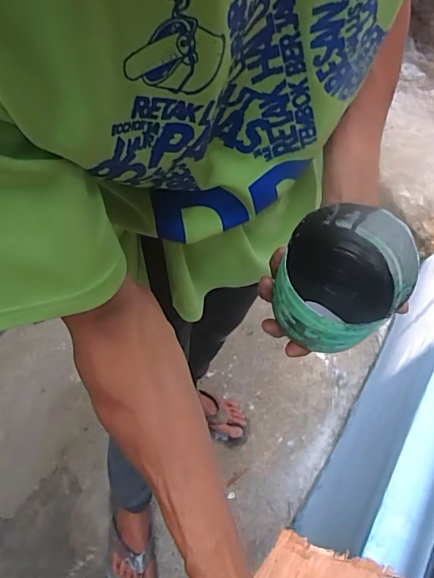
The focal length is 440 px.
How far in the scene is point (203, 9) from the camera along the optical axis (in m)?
0.217

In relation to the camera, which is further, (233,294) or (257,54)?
(233,294)

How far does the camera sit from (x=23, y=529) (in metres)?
1.067

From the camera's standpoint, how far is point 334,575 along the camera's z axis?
1.727 ft

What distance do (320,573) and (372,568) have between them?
64 millimetres

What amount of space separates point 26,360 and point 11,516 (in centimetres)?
41.1

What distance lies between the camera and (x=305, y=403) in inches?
50.89

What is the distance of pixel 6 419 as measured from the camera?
1.200 metres

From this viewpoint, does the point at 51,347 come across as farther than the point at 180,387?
Yes

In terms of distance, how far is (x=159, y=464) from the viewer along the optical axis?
349 mm

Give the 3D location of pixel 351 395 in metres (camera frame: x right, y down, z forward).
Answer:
(0.397, 0.314, 1.290)

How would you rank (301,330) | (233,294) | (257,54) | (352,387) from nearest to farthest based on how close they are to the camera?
(257,54) → (301,330) → (233,294) → (352,387)

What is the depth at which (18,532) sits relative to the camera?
1.063 m

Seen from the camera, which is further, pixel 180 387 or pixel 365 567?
pixel 365 567

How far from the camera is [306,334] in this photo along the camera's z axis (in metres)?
0.364

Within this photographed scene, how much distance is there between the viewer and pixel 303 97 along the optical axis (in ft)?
1.105

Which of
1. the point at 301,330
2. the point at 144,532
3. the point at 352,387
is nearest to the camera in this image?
the point at 301,330

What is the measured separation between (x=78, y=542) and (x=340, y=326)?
1027 mm

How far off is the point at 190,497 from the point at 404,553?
361 mm

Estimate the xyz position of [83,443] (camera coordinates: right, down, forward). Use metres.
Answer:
(-0.363, 0.418, 1.187)

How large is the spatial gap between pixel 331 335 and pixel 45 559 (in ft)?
3.425

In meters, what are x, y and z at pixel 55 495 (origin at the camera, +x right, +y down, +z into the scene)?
(-0.409, 0.525, 1.112)

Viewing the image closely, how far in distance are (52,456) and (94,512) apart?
184 millimetres
